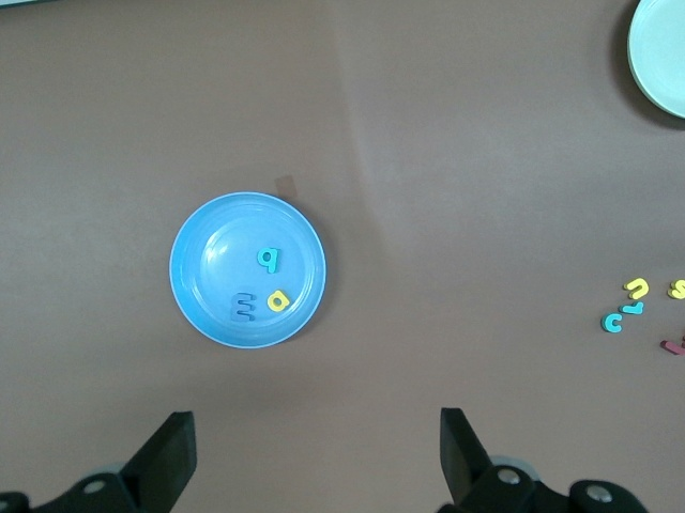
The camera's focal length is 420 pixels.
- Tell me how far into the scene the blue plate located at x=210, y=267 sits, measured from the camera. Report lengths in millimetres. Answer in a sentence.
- The z-distance from the camera to the blue plate located at x=210, y=267 is 541 millimeters.
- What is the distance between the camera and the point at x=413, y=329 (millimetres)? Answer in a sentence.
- The scene depth at the point at x=413, y=329 is 546 millimeters.
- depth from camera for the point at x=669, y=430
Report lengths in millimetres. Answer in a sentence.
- The depth of the point at x=669, y=430 is 544 millimeters.
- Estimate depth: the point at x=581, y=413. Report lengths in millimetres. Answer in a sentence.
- The camera sees the point at x=581, y=413 at a depth of 546 millimeters.
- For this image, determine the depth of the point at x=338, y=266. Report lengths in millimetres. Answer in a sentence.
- Looking through the camera, the point at x=338, y=266 is about 544 millimeters away.
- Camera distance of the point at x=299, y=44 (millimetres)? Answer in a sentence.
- Seen from the camera, the point at x=299, y=44 lies at a depth of 531 millimeters.
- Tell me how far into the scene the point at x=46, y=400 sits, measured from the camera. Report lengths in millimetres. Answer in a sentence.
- Along the camera's viewing axis, the point at x=46, y=400 is 565 millimeters out.
